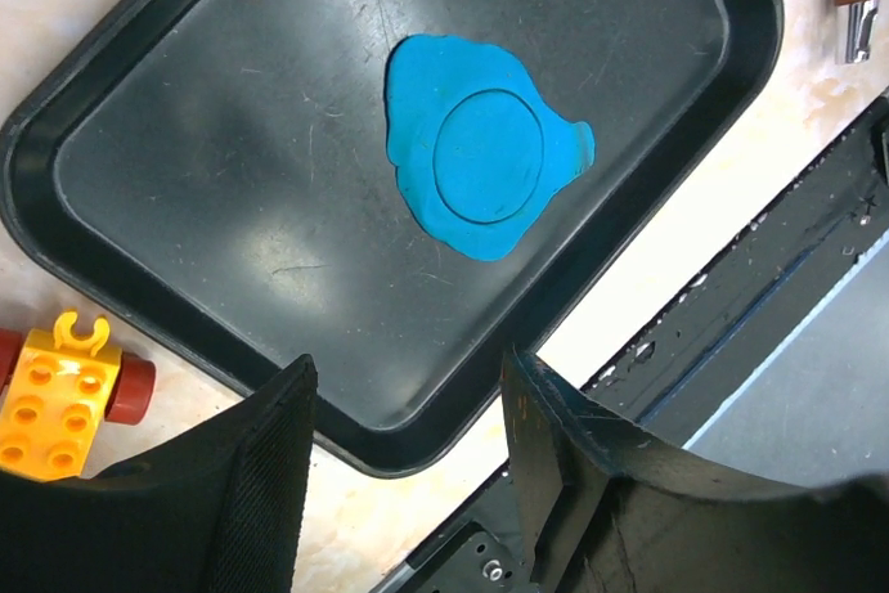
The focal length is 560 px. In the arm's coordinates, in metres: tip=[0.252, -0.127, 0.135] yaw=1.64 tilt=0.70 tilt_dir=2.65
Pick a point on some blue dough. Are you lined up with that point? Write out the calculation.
Blue dough: at (486, 152)
Spot straight below the gripper: (308, 263)
Gap right in the image ~ 0.091 m
Gap up in the image ~ 0.048 m
Image right, in the arm's axes = (cos(yaw), sin(yaw)) = (cos(1.64), sin(1.64)) = (-0.069, 0.998)
Image up, in the arm's axes = (-sin(yaw), cos(yaw)) = (-0.998, -0.069)
Move = gap right * image right + gap up * image up = 0.091 * (-0.069, 0.998) + 0.048 * (-0.998, -0.069) = (-0.054, 0.088) m
Goal = tip + move = (0.252, -0.127) + (-0.054, 0.088) = (0.198, -0.039) m
Distance to move = sqrt((-0.054)**2 + 0.088**2) = 0.103 m
Lined up (within 0.02 m)? 0.103 >= 0.02, so no
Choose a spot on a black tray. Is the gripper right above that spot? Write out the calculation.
Black tray: at (194, 187)
Spot straight below the gripper: (308, 263)
Gap right in the image ~ -0.046 m
Gap up in the image ~ 0.037 m
Image right, in the arm's axes = (cos(yaw), sin(yaw)) = (cos(1.64), sin(1.64)) = (-0.069, 0.998)
Image up, in the arm's axes = (-sin(yaw), cos(yaw)) = (-0.998, -0.069)
Move = gap right * image right + gap up * image up = -0.046 * (-0.069, 0.998) + 0.037 * (-0.998, -0.069) = (-0.034, -0.048) m
Goal = tip + move = (0.252, -0.127) + (-0.034, -0.048) = (0.218, -0.175) m
Distance to move = sqrt((-0.034)**2 + (-0.048)**2) = 0.059 m
Lined up (within 0.02 m)? 0.059 >= 0.02, so no
